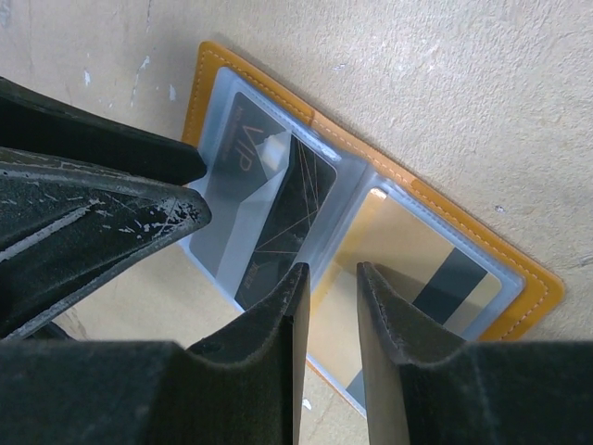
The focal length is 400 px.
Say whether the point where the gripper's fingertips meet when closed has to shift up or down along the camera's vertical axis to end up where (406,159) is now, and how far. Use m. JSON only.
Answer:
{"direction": "up", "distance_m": 0.039}

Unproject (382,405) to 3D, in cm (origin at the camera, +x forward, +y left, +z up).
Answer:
(7.5, -1.6, -3.5)

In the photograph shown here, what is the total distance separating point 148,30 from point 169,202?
0.339 feet

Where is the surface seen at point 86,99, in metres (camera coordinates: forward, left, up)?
(0.240, 0.118, 0.069)

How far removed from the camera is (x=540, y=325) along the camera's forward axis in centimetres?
12.1

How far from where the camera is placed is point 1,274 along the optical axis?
0.426 ft

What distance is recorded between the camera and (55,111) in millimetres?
156

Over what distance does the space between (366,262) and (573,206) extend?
0.216 feet

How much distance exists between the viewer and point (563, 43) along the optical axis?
0.321ft

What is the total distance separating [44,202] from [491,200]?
0.13 m

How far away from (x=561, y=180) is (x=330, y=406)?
144mm

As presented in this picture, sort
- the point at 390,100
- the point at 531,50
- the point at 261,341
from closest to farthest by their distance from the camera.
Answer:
the point at 261,341 < the point at 531,50 < the point at 390,100

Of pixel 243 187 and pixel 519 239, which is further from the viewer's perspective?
pixel 243 187

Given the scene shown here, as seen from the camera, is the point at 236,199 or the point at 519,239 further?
the point at 236,199

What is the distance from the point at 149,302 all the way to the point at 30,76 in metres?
0.16

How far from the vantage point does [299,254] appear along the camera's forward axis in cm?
16.2

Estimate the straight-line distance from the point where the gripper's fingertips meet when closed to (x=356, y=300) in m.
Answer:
0.02

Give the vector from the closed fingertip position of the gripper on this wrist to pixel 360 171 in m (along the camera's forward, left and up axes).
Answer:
(-0.008, -0.009, 0.036)

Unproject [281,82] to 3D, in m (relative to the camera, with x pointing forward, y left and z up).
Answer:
(0.156, 0.005, 0.053)

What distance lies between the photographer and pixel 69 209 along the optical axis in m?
0.13

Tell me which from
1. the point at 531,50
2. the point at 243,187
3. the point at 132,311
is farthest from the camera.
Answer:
the point at 132,311

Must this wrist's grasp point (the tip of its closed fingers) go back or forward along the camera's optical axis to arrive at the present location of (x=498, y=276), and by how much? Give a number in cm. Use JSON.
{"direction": "back", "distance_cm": 2.6}

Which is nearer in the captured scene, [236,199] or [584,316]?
[584,316]

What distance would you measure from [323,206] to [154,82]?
0.11 meters

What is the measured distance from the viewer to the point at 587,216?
105 millimetres

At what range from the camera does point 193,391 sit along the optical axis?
0.04 metres

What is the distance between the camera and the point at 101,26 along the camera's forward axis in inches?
8.37
